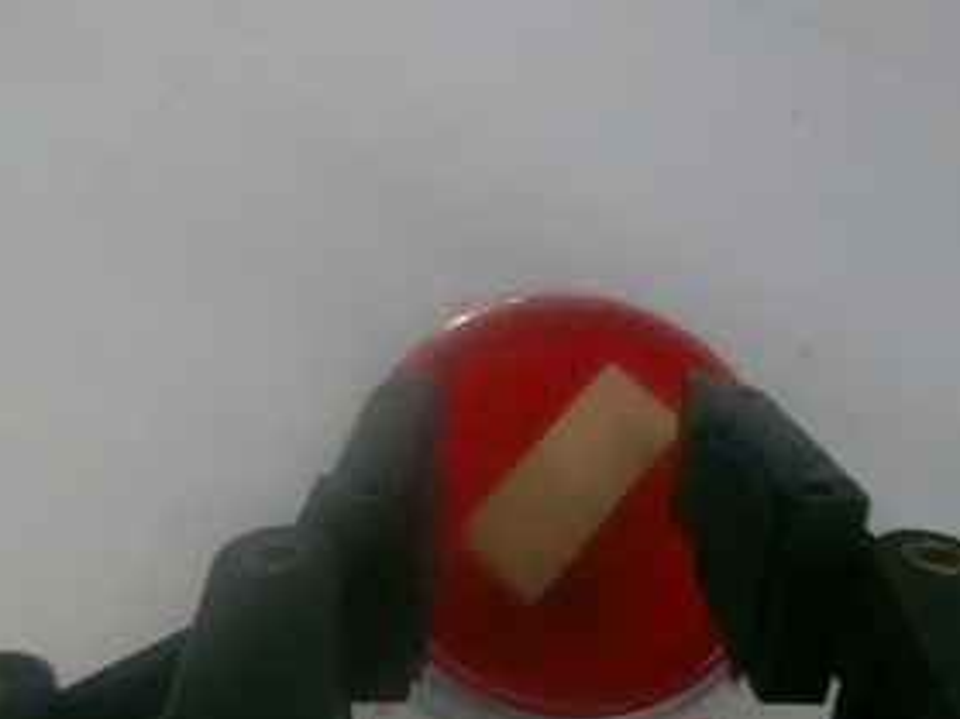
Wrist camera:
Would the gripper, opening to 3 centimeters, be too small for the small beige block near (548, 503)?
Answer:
nope
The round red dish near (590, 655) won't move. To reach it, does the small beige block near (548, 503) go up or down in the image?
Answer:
down
